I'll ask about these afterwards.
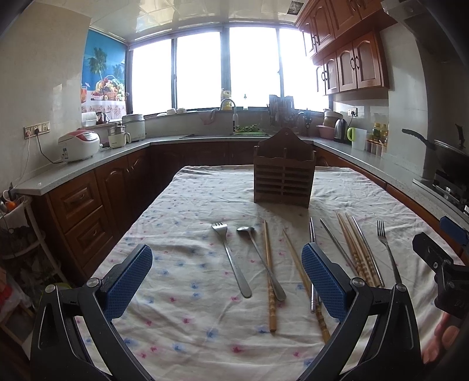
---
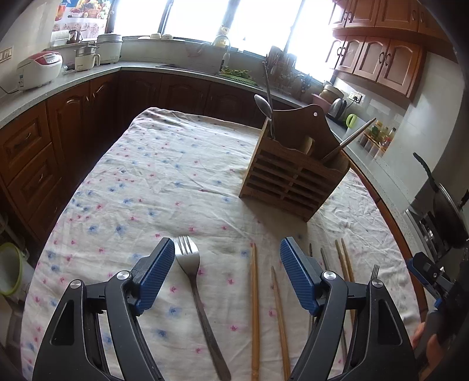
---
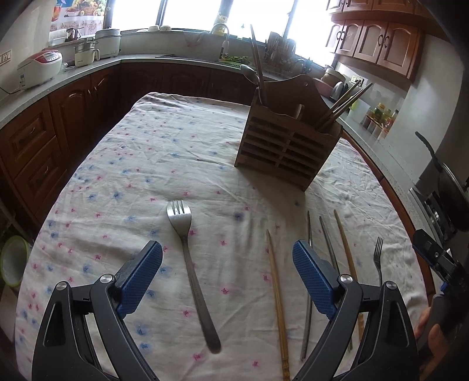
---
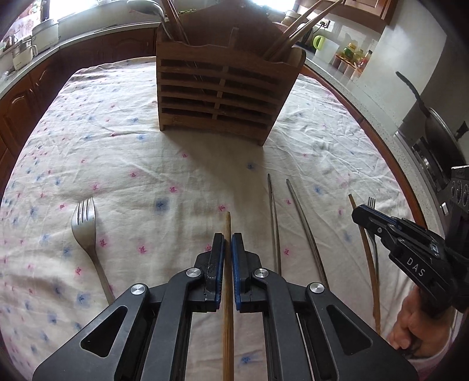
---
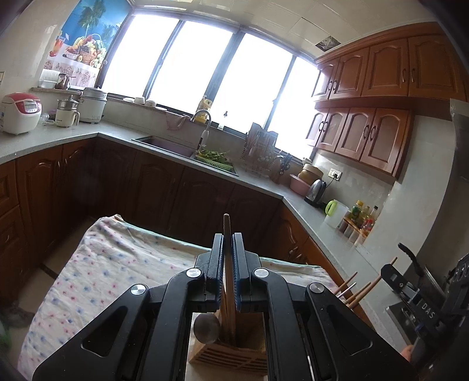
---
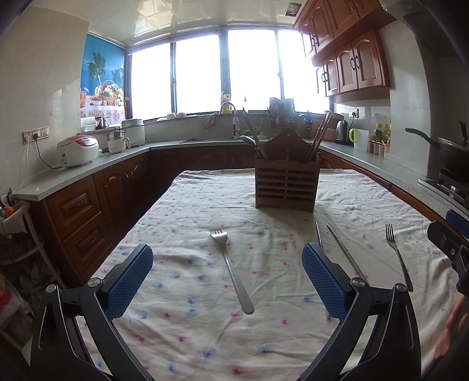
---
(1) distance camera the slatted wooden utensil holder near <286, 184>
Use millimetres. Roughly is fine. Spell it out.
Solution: Three hundred eighty-six millimetres
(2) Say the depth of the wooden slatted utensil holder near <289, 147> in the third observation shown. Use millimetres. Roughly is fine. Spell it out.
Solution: Two hundred sixty-seven millimetres
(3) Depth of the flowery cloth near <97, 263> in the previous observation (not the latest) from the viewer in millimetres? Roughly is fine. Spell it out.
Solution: Two hundred eighty-seven millimetres
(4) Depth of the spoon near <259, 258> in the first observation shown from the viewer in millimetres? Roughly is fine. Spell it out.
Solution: Two hundred sixty-eight millimetres
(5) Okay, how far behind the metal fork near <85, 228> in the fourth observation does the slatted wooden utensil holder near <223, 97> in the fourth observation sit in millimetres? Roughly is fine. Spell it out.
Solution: Sixty millimetres
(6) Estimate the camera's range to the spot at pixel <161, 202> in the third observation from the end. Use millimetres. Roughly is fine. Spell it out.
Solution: One hundred sixty-three millimetres
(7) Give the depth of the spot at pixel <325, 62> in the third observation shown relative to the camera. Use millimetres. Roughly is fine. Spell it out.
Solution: One thousand three hundred ninety millimetres
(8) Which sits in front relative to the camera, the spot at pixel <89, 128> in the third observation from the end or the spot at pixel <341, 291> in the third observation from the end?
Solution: The spot at pixel <341, 291> in the third observation from the end
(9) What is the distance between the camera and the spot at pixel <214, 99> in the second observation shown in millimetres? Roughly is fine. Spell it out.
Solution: One thousand one hundred fifty-one millimetres
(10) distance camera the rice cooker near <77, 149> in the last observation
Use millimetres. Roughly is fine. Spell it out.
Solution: Eight hundred seventy-one millimetres
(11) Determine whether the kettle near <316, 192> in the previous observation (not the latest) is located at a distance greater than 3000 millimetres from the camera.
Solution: No
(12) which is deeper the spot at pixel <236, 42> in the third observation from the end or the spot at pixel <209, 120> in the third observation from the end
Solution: The spot at pixel <209, 120> in the third observation from the end
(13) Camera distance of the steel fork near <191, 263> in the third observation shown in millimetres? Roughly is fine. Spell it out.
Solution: One hundred seventy-nine millimetres
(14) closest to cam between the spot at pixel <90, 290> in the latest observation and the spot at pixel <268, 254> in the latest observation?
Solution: The spot at pixel <90, 290> in the latest observation
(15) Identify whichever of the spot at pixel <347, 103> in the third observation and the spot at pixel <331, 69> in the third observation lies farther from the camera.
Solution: The spot at pixel <331, 69> in the third observation
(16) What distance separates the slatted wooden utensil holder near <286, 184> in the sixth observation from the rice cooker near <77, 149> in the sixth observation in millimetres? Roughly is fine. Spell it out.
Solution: One thousand two hundred thirty-four millimetres
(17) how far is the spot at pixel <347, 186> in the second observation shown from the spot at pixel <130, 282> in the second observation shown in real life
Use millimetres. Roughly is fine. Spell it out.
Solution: Six hundred seventeen millimetres
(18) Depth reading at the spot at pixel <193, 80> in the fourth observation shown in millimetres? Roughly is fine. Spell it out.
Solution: One hundred sixty-one millimetres
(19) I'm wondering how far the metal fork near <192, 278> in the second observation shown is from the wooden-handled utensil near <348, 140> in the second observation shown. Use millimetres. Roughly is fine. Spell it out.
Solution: Three hundred twenty-one millimetres
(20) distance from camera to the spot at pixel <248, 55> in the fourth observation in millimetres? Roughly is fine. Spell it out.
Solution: One hundred thirty-five millimetres
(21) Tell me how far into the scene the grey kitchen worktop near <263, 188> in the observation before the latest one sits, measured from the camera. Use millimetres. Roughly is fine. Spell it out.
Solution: One thousand two hundred forty-two millimetres
